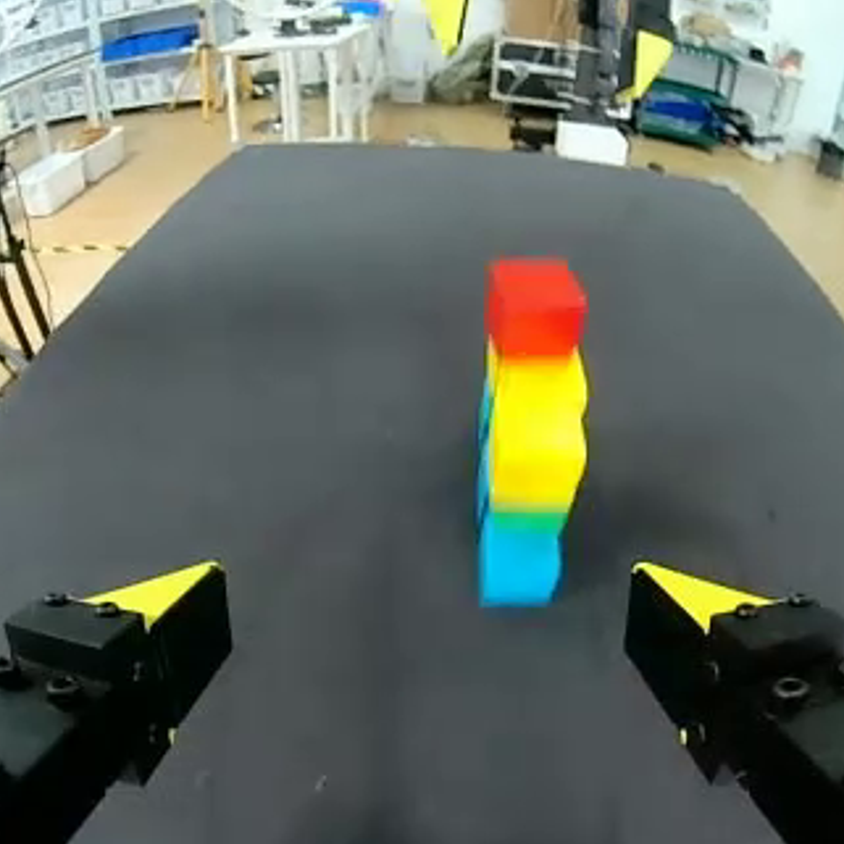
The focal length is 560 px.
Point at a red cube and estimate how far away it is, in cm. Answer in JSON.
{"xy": [540, 303], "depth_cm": 19.8}
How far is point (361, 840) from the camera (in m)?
0.147
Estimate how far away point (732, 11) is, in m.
3.266
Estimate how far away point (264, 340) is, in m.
0.358
